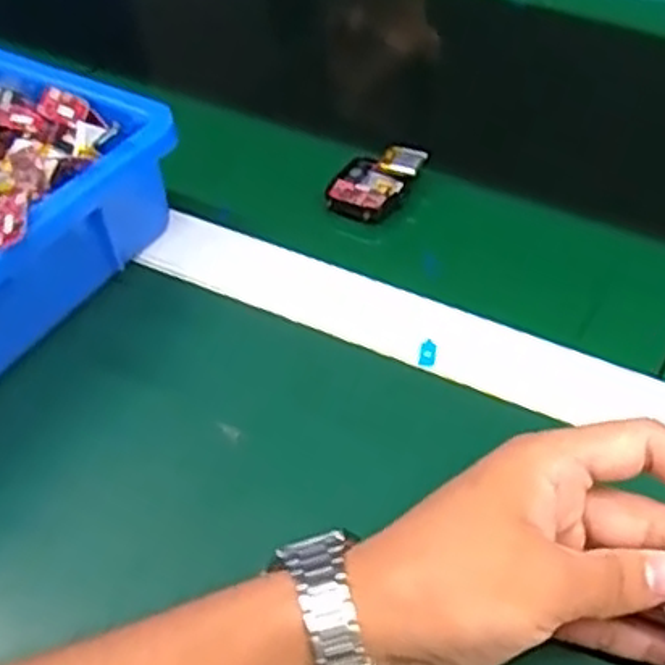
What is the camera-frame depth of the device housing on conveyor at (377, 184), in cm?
49.4
